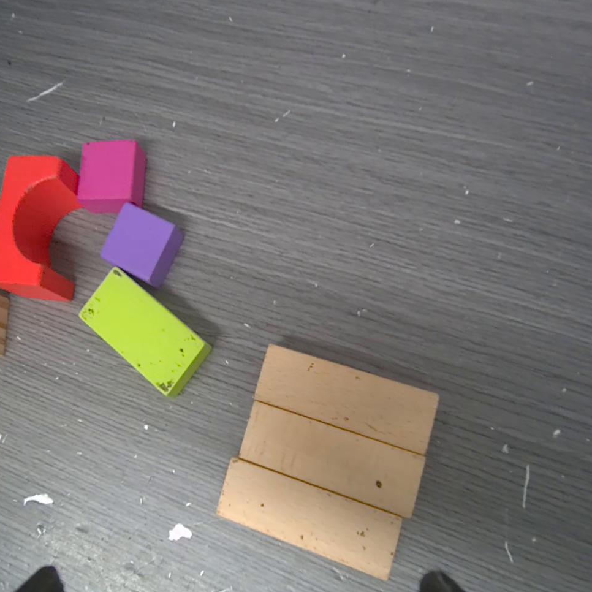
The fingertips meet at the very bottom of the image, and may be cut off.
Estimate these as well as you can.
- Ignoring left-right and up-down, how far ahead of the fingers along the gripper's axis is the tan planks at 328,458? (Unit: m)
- Estimated 0.076m.
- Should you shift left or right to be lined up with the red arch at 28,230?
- Hmm, left.
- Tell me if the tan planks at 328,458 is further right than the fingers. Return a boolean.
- true
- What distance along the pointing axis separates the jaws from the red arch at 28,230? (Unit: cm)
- 15.1cm or so.
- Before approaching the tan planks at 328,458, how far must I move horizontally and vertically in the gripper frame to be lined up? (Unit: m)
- Move 0.038m to the right and 0.028m down.
